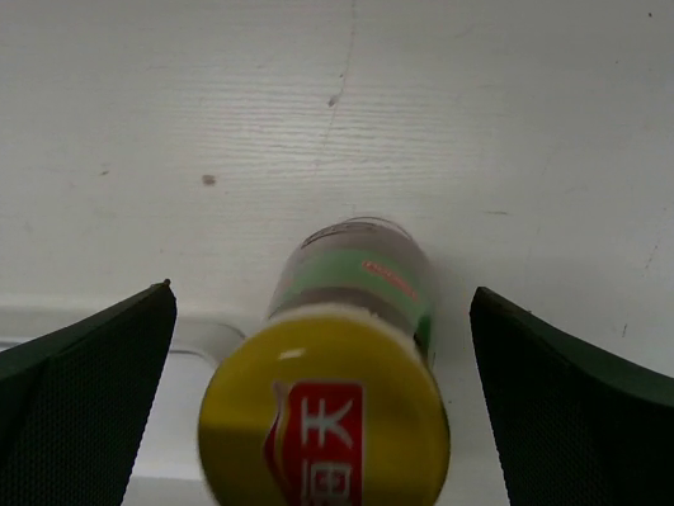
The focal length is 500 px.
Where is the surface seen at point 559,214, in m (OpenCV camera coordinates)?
(0.108, -0.018, 0.239)

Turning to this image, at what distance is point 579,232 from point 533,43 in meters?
0.093

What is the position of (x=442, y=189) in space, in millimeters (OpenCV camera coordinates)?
(52, -31, 243)

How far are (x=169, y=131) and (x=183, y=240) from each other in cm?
5.6

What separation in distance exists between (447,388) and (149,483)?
16.3 centimetres

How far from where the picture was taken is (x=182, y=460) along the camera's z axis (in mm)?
260

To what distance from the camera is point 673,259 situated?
236 millimetres

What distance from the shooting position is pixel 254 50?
0.803ft

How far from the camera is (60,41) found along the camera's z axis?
253mm

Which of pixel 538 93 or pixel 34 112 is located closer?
pixel 538 93

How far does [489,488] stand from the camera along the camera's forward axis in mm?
253

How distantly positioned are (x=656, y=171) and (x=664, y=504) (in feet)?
0.703

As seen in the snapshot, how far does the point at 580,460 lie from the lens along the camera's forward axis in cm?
8.2

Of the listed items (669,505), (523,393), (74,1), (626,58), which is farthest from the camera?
(74,1)

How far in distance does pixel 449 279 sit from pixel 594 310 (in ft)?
0.236

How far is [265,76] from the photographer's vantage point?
0.805ft

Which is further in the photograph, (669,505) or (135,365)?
(135,365)

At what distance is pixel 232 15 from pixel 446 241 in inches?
6.07

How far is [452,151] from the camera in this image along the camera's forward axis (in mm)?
241

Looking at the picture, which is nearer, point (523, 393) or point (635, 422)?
point (635, 422)

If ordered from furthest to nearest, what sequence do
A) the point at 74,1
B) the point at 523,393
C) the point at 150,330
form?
the point at 74,1 > the point at 150,330 > the point at 523,393

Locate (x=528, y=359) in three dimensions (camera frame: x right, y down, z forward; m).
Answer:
(0.040, 0.022, 0.104)

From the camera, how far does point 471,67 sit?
9.30 inches
